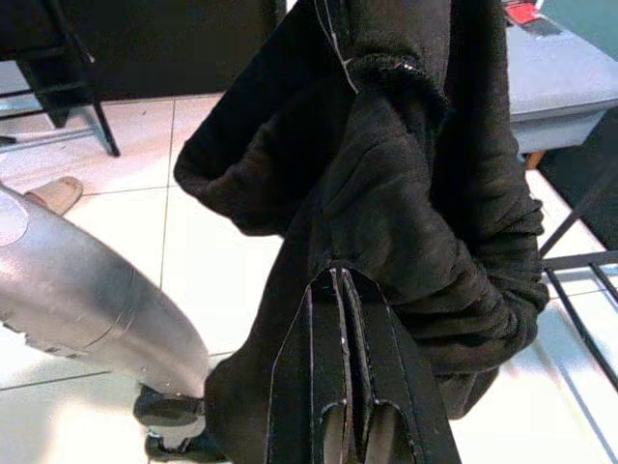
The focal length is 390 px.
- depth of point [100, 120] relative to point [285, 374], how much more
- 113.4 centimeters
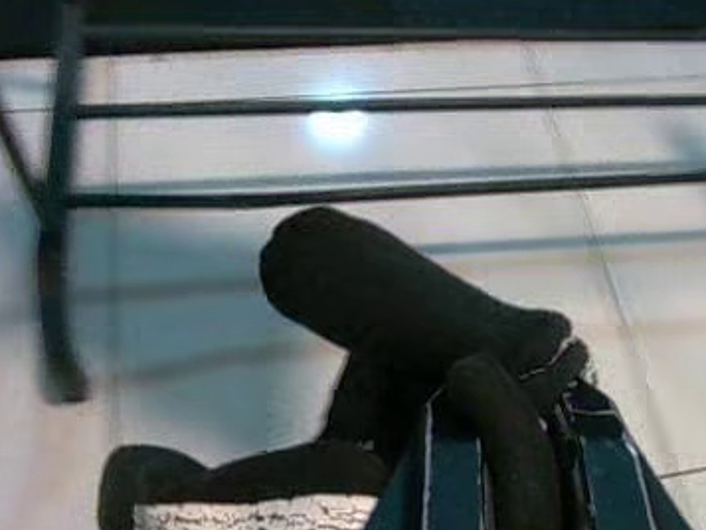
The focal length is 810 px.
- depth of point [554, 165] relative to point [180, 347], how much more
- 13.4 centimeters
